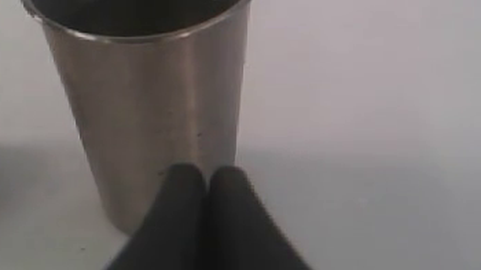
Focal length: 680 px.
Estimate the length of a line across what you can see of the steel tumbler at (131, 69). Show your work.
Real size ≈ 7.2 cm
Endpoints: (67, 95), (247, 23)
Size in the image = sqrt((247 - 67)^2 + (95 - 23)^2) = 194 px
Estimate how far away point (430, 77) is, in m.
0.380
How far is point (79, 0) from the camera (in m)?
0.282
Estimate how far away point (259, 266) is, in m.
0.084
